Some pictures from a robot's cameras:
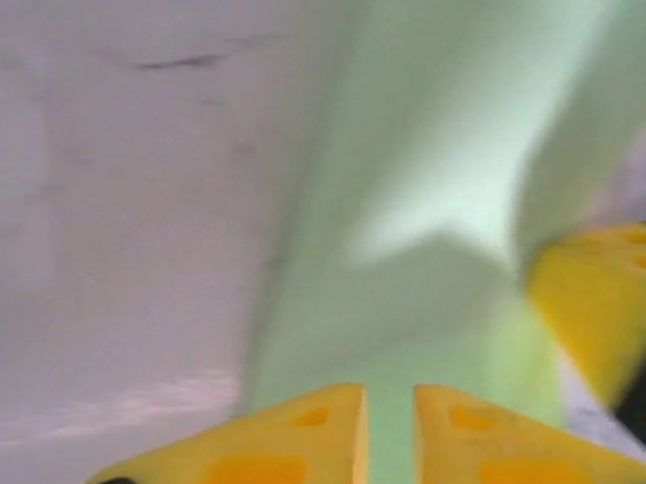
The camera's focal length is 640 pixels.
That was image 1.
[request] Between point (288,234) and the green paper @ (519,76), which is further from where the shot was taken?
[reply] I think the green paper @ (519,76).
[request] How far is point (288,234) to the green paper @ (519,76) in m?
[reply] Around 0.066 m.
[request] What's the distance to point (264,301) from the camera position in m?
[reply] Its depth is about 0.122 m.
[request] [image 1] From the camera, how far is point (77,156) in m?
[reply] 0.095 m.
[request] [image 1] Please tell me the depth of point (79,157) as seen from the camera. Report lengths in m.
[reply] Depth: 0.095 m.
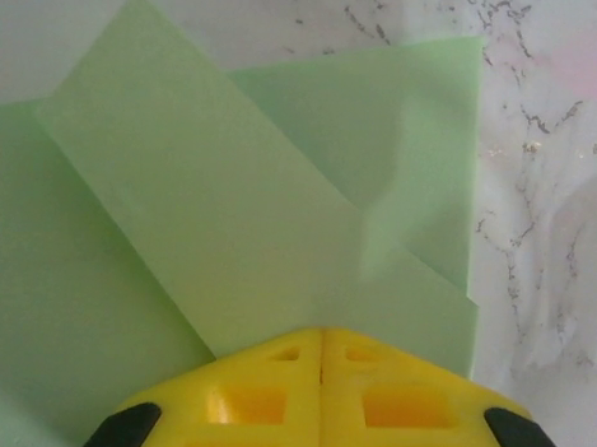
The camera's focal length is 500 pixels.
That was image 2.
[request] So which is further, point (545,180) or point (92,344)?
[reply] Point (545,180), I'd say.
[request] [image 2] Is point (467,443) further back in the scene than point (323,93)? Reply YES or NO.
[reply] NO
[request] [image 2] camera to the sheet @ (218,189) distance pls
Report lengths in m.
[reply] Maybe 0.072 m.
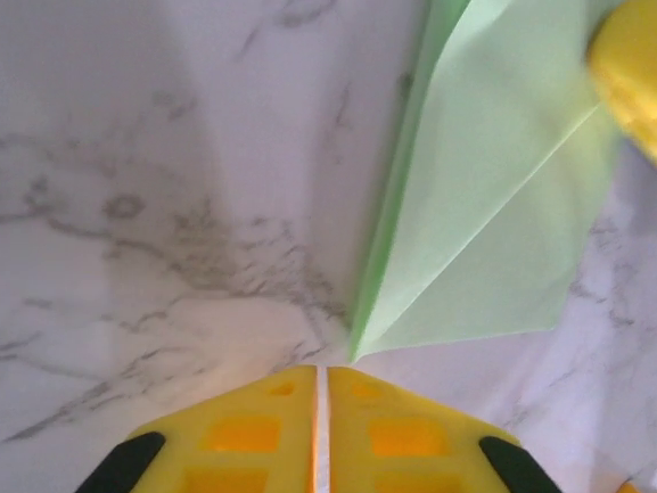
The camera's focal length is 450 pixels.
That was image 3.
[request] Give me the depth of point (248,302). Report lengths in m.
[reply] Point (248,302) sits about 0.085 m away.
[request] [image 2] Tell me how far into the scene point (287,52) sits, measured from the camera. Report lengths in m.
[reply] It's 0.073 m away.
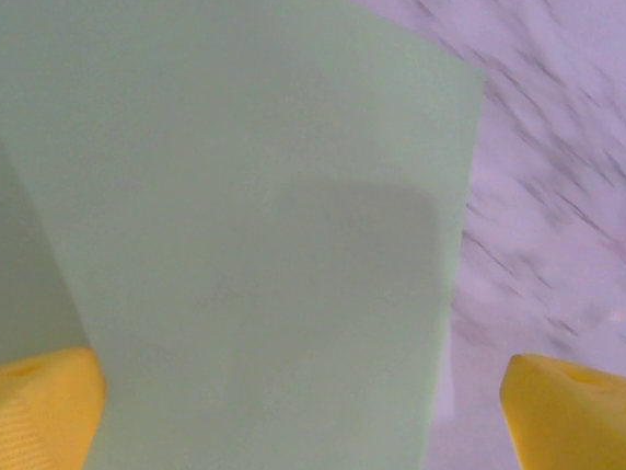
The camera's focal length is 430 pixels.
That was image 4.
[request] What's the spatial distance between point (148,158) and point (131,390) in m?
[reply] Close to 0.053 m.
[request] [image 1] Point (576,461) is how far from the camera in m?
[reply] Depth: 0.066 m.
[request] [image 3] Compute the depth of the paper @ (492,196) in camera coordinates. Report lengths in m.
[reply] Looks like 0.114 m.
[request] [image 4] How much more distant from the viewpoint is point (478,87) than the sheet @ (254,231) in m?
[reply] Around 0.035 m deeper.
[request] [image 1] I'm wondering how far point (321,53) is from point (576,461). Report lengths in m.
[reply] Looks like 0.077 m.
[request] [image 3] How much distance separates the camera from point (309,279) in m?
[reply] That's 0.091 m.
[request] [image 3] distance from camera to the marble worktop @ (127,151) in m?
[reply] Its depth is about 0.065 m.
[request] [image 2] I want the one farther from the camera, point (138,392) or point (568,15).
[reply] Looks like point (568,15).
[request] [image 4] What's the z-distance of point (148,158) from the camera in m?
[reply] It's about 0.097 m away.
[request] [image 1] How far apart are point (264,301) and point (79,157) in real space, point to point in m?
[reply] Straight line: 0.043 m.
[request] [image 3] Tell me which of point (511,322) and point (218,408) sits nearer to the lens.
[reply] The nearer one is point (218,408).
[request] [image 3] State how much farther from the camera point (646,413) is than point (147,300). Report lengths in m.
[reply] That's about 0.191 m.
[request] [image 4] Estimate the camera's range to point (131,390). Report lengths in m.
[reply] The camera is 0.094 m from point (131,390).
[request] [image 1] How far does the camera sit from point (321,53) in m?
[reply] About 0.111 m.
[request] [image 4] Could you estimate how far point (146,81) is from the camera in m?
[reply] 0.097 m from the camera.
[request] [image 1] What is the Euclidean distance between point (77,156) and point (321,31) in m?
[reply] It comes to 0.045 m.
